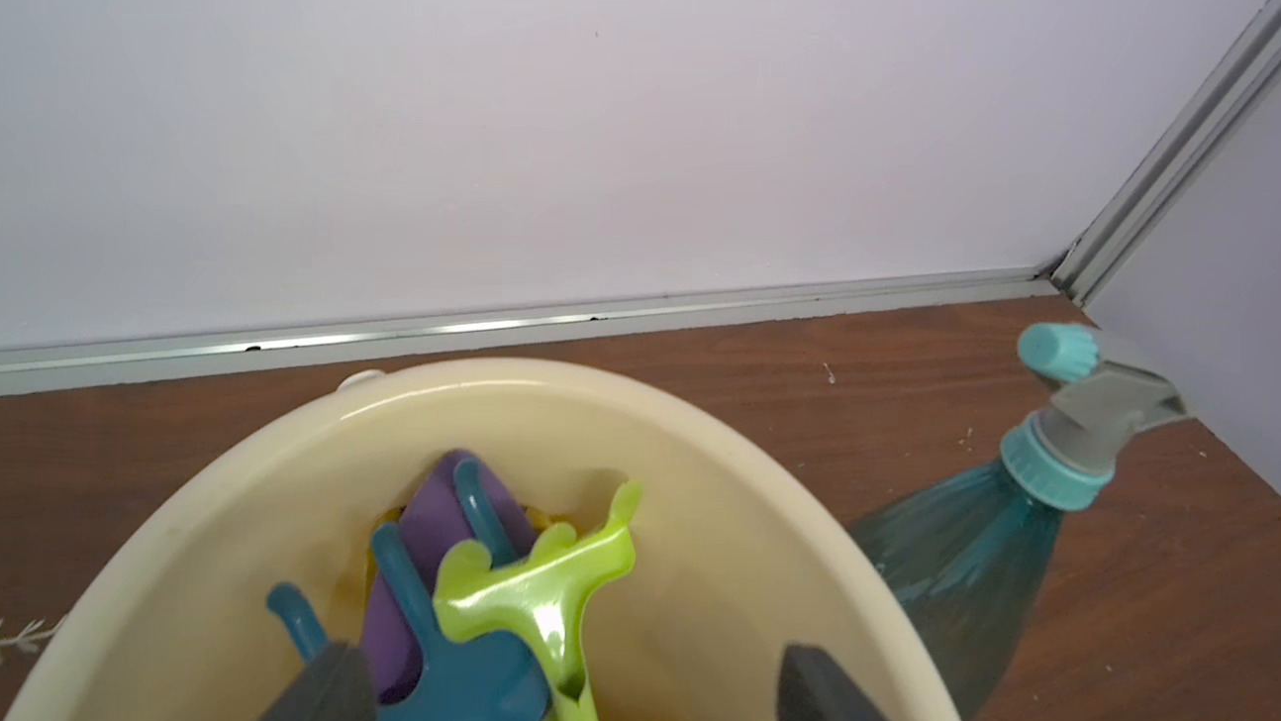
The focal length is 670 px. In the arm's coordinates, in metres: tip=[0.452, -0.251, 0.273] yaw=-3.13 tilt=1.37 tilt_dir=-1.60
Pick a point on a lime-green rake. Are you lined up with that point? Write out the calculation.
Lime-green rake: pixel (542, 581)
Where the gripper would land, going straight down: below the image
Gap right in the image ≈ 0.008 m
Gap up in the image ≈ 0.061 m
Image right, in the arm's axes = (cos(yaw), sin(yaw)) = (cos(-3.13), sin(-3.13)) = (-1.000, -0.012)
Image up, in the arm's axes = (-sin(yaw), cos(yaw)) = (0.012, -1.000)
Move = gap right × image right + gap up × image up = 0.008 × (-1.000, -0.012) + 0.061 × (0.012, -1.000) = (-0.007, -0.061) m
New position = tip + move = (0.452, -0.251) + (-0.007, -0.061) = (0.445, -0.312) m
Length of the move = √((-0.007)² + (-0.061)²) = 0.061 m
Lined up (within 0.02 m)? 0.061 ≥ 0.02, so no
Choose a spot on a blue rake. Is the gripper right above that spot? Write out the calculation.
Blue rake: pixel (448, 715)
Where the gripper would land, going straight down: below the image
Gap right in the image ≈ -0.016 m
Gap up in the image ≈ 0.035 m
Image right, in the arm's axes = (cos(yaw), sin(yaw)) = (cos(-3.13), sin(-3.13)) = (-1.000, -0.012)
Image up, in the arm's axes = (-sin(yaw), cos(yaw)) = (0.012, -1.000)
Move = gap right × image right + gap up × image up = -0.016 × (-1.000, -0.012) + 0.035 × (0.012, -1.000) = (0.016, -0.035) m
New position = tip + move = (0.452, -0.251) + (0.016, -0.035) = (0.468, -0.286) m
Length of the move = √(0.016² + (-0.035)²) = 0.038 m
Lined up (within 0.02 m)? 0.038 ≥ 0.02, so no
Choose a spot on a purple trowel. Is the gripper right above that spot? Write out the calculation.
Purple trowel: pixel (389, 636)
Where the gripper would land, going straight down: below the image
Gap right in the image ≈ -0.037 m
Gap up in the image ≈ 0.054 m
Image right, in the arm's axes = (cos(yaw), sin(yaw)) = (cos(-3.13), sin(-3.13)) = (-1.000, -0.012)
Image up, in the arm's axes = (-sin(yaw), cos(yaw)) = (0.012, -1.000)
Move = gap right × image right + gap up × image up = -0.037 × (-1.000, -0.012) + 0.054 × (0.012, -1.000) = (0.038, -0.054) m
New position = tip + move = (0.452, -0.251) + (0.038, -0.054) = (0.490, -0.305) m
Length of the move = √(0.038² + (-0.054)²) = 0.066 m
Lined up (within 0.02 m)? 0.066 ≥ 0.02, so no
